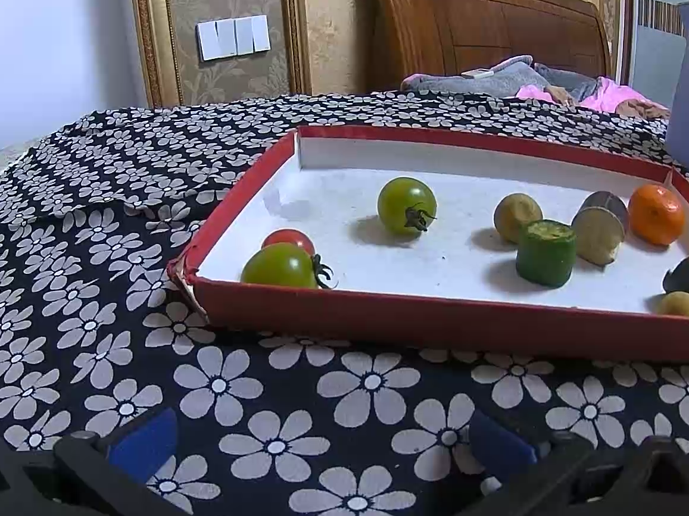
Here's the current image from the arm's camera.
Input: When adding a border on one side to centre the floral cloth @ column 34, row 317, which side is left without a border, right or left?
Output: Right
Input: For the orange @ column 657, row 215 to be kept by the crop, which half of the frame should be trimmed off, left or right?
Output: Left
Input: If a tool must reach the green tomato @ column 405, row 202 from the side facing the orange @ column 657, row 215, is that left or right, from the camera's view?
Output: Right
